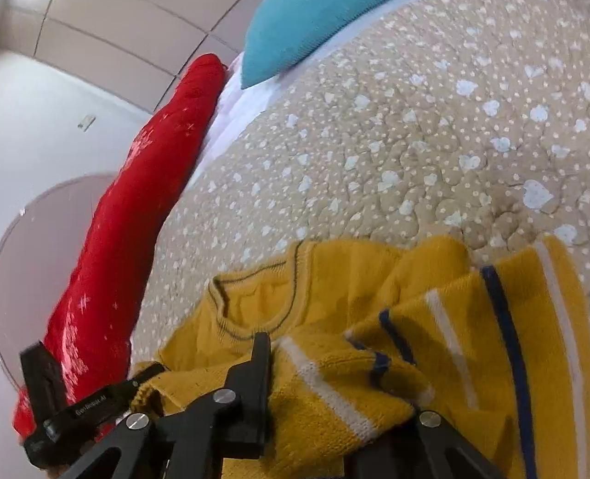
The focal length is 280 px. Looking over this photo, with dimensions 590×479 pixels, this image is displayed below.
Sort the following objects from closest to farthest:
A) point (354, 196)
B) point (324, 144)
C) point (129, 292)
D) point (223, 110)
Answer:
point (354, 196)
point (324, 144)
point (129, 292)
point (223, 110)

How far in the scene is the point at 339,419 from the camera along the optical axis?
0.198ft

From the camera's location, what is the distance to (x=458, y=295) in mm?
93

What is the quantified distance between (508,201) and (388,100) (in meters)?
0.139

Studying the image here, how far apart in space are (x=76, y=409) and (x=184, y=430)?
0.198m

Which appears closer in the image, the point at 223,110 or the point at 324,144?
the point at 324,144

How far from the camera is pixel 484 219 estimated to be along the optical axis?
0.122 metres

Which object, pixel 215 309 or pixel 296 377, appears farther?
pixel 215 309

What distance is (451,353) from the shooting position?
0.091 m

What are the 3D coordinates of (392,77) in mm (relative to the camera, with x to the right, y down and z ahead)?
(89, -149, 216)

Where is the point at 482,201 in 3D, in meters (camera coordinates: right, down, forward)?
(0.099, -0.022, 0.126)

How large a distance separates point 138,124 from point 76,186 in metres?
0.795

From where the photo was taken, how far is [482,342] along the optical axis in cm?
8.8

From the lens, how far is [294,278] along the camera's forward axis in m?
0.194

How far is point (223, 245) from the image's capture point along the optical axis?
0.338m

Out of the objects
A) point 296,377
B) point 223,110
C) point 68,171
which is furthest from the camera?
point 68,171

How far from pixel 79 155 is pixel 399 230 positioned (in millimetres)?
1975

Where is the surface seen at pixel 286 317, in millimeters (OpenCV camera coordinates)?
(-6, 53, 187)

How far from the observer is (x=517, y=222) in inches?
4.21

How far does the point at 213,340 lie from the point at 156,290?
0.268m

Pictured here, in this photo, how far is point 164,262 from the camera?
0.475 metres

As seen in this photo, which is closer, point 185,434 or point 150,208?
point 185,434

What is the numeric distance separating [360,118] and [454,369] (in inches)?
8.18
